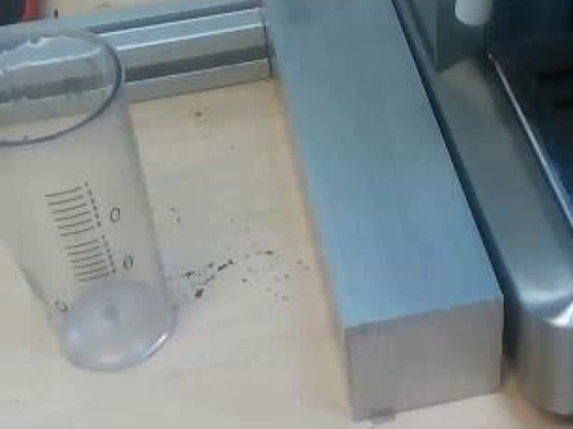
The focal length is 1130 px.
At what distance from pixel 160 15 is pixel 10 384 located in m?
0.180

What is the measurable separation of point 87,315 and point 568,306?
15.4 cm

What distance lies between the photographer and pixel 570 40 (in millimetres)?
408

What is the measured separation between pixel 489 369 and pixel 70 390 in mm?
142

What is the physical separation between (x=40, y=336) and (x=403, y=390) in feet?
0.438

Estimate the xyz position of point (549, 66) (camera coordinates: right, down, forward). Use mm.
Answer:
(94, -53, 400)

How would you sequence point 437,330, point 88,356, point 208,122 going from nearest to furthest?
1. point 437,330
2. point 88,356
3. point 208,122

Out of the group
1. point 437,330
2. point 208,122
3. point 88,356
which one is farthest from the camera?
point 208,122

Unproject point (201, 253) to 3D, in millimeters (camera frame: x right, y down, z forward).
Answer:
(-32, 15, 432)

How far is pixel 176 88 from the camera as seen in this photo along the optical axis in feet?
1.645

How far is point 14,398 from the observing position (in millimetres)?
395

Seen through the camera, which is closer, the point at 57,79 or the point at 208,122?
the point at 57,79

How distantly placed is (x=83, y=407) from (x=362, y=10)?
7.20 inches

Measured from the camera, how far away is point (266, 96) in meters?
0.492

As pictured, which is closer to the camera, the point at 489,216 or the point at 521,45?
the point at 489,216

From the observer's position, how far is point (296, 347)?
0.396m

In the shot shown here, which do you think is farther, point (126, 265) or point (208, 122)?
point (208, 122)

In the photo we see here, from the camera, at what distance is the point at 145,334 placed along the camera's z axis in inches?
15.49

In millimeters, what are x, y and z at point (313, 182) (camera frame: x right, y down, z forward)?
(9, -11, 386)

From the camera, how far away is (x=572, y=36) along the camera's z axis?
409 millimetres

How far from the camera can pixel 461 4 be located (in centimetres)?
39.0

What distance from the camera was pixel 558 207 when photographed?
1.163 feet

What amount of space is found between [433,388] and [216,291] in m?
0.094
